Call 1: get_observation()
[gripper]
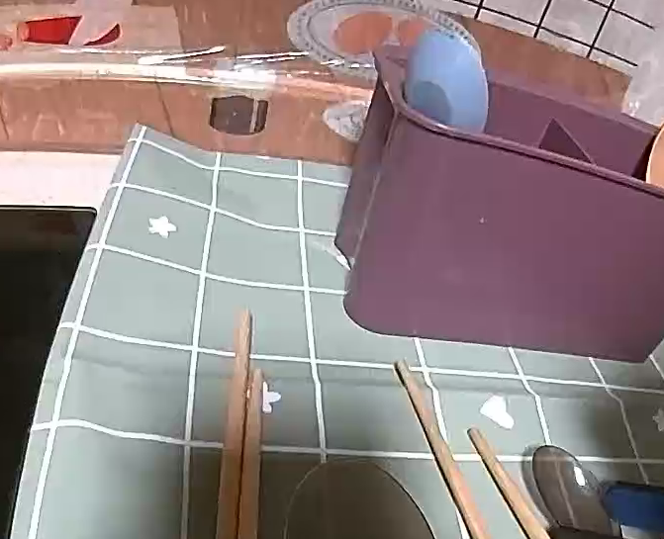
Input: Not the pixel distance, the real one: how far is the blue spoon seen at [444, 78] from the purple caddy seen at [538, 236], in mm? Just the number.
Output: 83
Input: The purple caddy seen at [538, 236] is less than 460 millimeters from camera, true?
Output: Yep.
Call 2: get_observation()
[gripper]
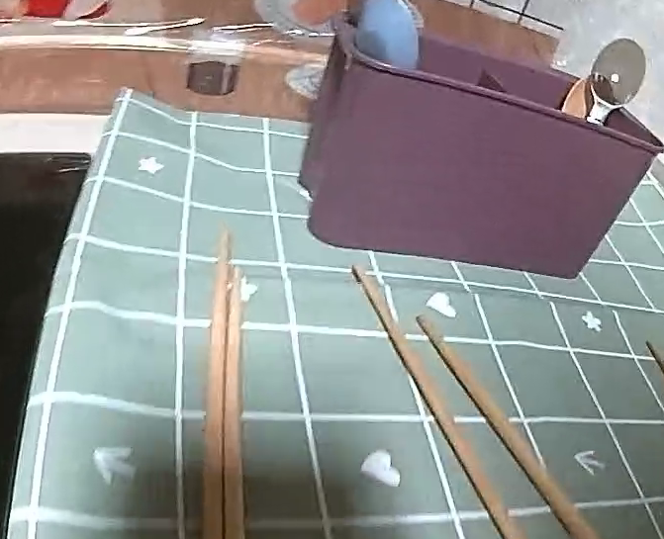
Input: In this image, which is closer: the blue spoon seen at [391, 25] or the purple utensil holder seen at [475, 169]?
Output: blue spoon
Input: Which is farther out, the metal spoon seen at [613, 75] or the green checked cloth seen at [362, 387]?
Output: metal spoon
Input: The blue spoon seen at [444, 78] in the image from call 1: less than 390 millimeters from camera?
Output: Yep.
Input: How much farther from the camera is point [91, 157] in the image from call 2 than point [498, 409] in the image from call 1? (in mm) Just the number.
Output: 93
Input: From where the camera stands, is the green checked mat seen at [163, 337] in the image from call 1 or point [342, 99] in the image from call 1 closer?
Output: green checked mat seen at [163, 337] in the image from call 1
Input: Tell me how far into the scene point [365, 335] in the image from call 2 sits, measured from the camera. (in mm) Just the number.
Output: 274
